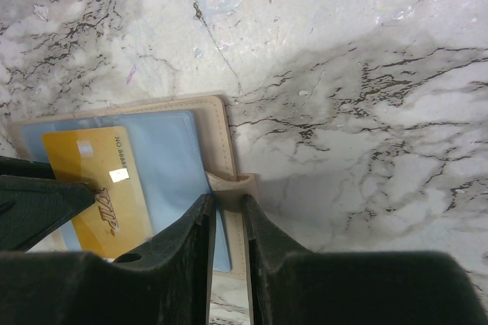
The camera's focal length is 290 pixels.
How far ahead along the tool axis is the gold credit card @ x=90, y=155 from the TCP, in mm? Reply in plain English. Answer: Measured along the approach axis, the fingertips are short of the gold credit card @ x=90, y=155 by 27 mm.
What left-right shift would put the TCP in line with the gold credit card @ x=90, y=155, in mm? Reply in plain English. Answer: Laterally, the gold credit card @ x=90, y=155 lies away from the gripper tips by 77 mm left.
